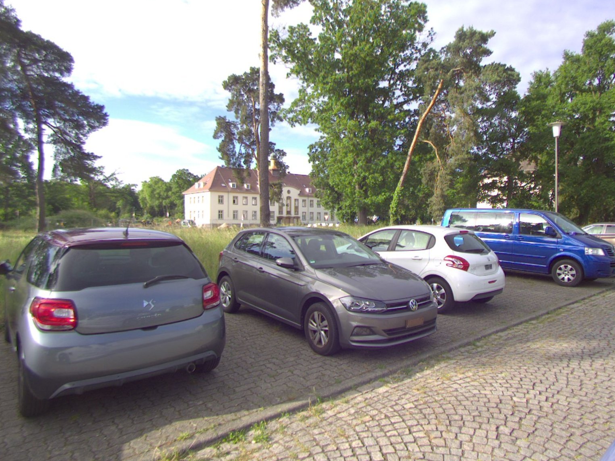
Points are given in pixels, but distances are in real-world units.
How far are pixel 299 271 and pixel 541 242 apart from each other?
811cm

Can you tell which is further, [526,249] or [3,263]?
[526,249]

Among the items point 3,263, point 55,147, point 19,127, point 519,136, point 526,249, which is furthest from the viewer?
point 519,136

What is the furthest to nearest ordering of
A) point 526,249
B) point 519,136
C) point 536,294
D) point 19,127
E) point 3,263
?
1. point 519,136
2. point 19,127
3. point 526,249
4. point 536,294
5. point 3,263

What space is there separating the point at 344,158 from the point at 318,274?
1524 inches

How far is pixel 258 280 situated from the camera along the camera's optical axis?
5911 mm

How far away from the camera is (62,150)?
4270cm

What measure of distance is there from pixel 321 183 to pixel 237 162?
2573cm

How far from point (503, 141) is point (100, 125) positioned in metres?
46.8

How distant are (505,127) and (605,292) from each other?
1829 inches

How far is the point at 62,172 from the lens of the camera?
4016 centimetres

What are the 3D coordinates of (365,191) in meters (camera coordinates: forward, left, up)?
(44.18, -6.54, 4.16)

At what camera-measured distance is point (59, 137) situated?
41.3 meters

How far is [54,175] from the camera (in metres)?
41.8

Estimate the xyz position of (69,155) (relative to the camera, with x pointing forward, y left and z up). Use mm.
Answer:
(42909, 24975, 7643)

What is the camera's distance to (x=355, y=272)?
4.95 m

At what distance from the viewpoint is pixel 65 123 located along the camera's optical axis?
141ft

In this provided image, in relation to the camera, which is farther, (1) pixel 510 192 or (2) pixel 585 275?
(1) pixel 510 192

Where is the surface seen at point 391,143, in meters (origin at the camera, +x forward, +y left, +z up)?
(45.31, -9.62, 9.61)

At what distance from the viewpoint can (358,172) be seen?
43393mm

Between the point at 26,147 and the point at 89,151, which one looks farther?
the point at 89,151

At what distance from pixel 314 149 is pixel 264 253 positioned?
68.4 meters

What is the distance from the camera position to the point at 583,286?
9510mm
